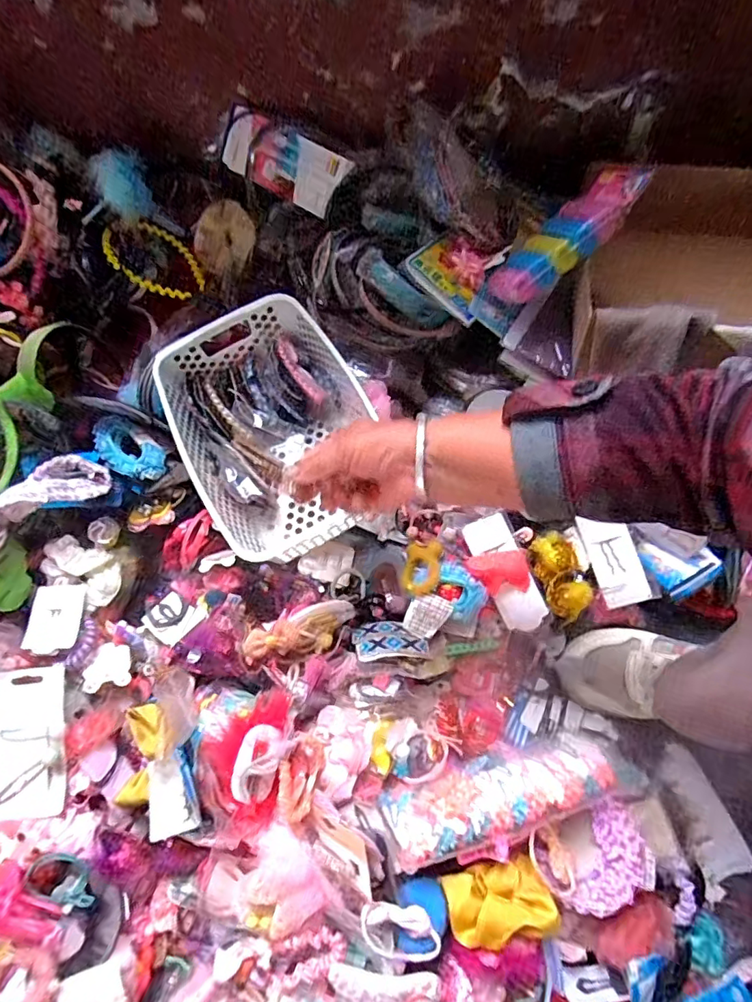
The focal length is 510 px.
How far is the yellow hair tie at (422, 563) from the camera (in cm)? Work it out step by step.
Endpoints: (425, 541), (417, 597)
True size ≈ 6.5 cm
Size in pixels = √((425 - 417)² + (597 - 541)²) = 57 px
Depth = focal length · true size / size in pixels = 510 · 6.5 / 57 = 58.2 cm
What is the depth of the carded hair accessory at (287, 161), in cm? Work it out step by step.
Endpoints: (226, 128), (337, 187)
True size ≈ 17.2 cm
Size in pixels = √((337 - 226)² + (187 - 128)²) = 126 px
Depth = focal length · true size / size in pixels = 510 · 17.2 / 126 = 69.6 cm
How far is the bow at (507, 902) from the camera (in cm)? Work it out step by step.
Endpoints: (449, 925), (552, 895)
True size ≈ 8.6 cm
Size in pixels = √((552 - 449)² + (925 - 895)²) = 107 px
Depth = focal length · true size / size in pixels = 510 · 8.6 / 107 = 41.0 cm
